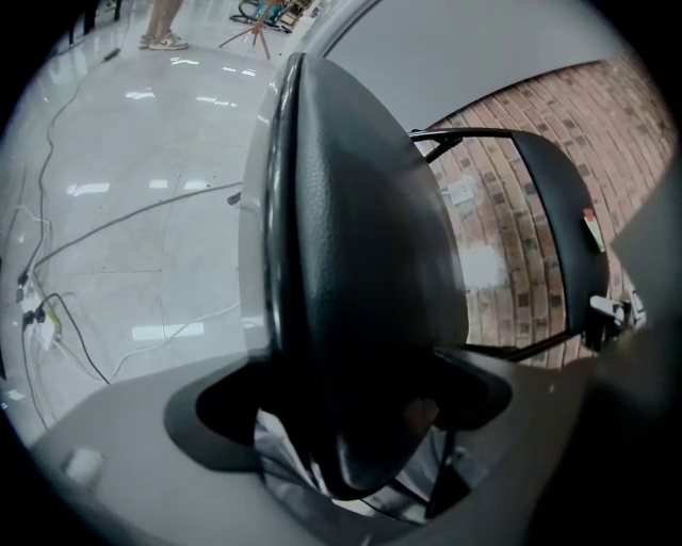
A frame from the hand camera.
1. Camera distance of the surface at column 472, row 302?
19.0 in
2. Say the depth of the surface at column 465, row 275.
19.9 in
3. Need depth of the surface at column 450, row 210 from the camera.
21.1 in
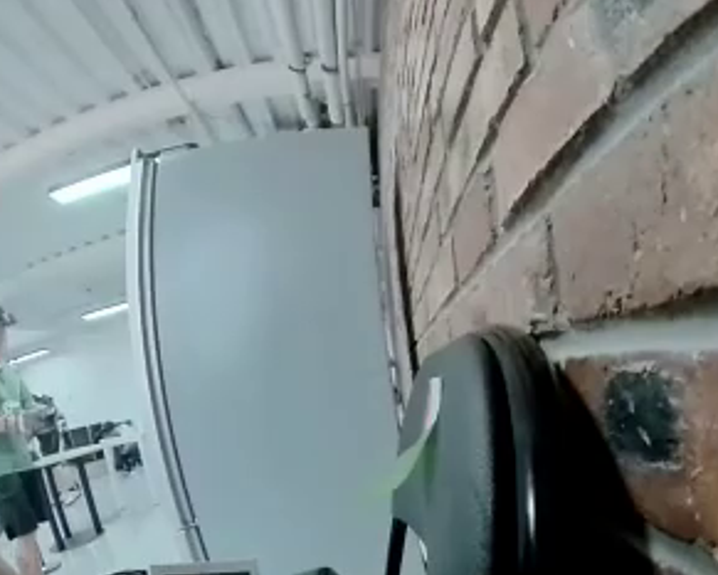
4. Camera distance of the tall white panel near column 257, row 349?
32.2 in
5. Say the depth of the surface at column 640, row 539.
2.8 in
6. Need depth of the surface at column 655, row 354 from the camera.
2.7 in
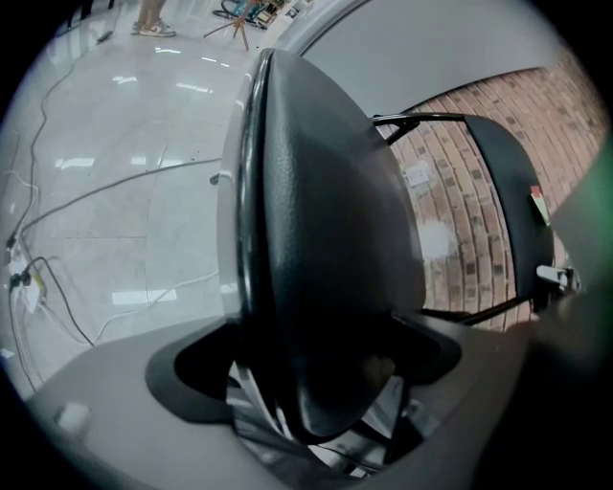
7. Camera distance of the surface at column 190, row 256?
12.8 in
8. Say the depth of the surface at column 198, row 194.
13.8 in
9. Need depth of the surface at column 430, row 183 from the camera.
18.7 in
